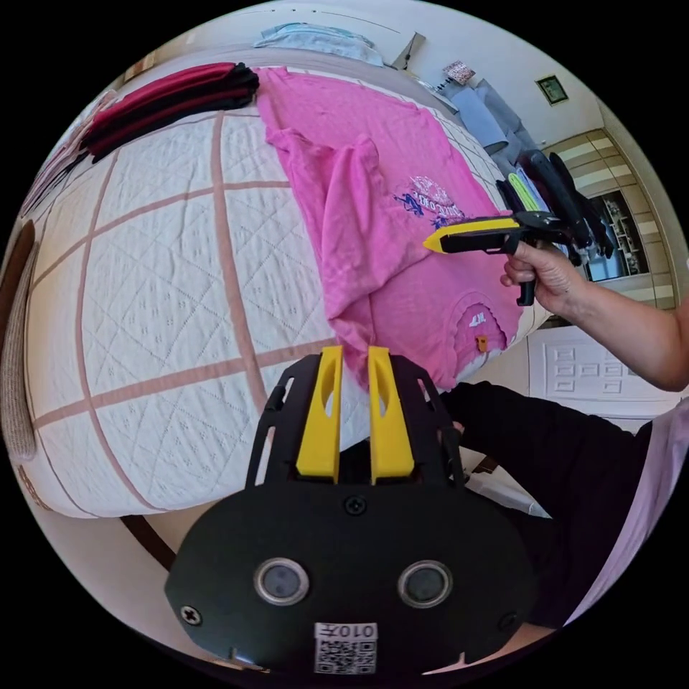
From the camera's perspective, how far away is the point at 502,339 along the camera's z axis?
350 mm

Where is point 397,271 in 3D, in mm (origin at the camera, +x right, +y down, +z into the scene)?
(63, -98, 236)

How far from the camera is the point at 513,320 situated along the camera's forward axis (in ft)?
1.218

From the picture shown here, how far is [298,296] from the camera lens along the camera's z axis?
19.7 centimetres

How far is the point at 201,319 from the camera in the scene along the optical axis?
0.519ft

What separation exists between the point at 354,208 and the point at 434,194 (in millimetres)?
220

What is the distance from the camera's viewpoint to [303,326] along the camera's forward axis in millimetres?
198

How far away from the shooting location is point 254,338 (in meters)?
0.178

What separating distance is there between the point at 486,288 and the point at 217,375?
1.506 ft

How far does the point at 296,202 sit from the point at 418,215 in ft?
0.638

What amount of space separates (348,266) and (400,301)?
0.079m

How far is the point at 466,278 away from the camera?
30.3 centimetres

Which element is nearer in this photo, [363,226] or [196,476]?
[196,476]

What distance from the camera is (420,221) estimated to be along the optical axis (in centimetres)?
27.0

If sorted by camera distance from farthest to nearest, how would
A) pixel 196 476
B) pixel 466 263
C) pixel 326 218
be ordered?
pixel 466 263 → pixel 326 218 → pixel 196 476

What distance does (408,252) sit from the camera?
24.3cm

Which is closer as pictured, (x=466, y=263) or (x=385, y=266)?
(x=385, y=266)

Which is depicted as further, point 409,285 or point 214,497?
point 409,285

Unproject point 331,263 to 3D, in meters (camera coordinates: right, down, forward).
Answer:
(-0.017, -0.089, 0.197)

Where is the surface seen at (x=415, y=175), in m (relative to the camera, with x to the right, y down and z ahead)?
(0.133, -0.340, 0.288)

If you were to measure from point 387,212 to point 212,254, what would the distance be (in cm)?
22.9

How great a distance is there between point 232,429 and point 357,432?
13.7 cm

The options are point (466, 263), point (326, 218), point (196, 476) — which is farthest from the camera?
point (466, 263)
